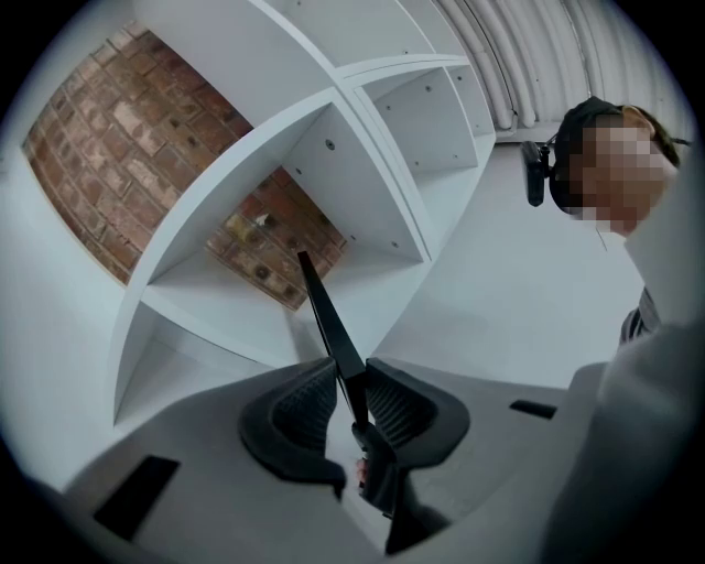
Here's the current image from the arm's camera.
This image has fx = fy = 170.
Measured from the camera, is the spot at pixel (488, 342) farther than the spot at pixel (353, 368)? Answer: Yes
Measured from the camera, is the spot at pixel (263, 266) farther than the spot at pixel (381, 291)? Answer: Yes
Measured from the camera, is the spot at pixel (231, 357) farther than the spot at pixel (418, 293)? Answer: No
